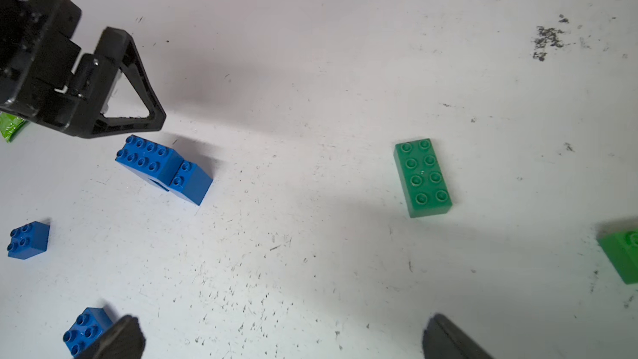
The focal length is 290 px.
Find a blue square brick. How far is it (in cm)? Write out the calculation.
Position in the image: (192, 181)
Opposite edges: (176, 174), (207, 190)
Apparent size = sqrt((207 - 176)^2 + (190 - 174)^2) = 35 px
Real size: about 3.9 cm
Depth = focal length * real size / apparent size = 290 * 3.9 / 35 = 32.3 cm
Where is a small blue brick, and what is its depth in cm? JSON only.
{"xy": [29, 237], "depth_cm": 33.6}
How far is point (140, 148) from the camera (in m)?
0.298
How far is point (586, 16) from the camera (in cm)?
31.0
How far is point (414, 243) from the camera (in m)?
0.254
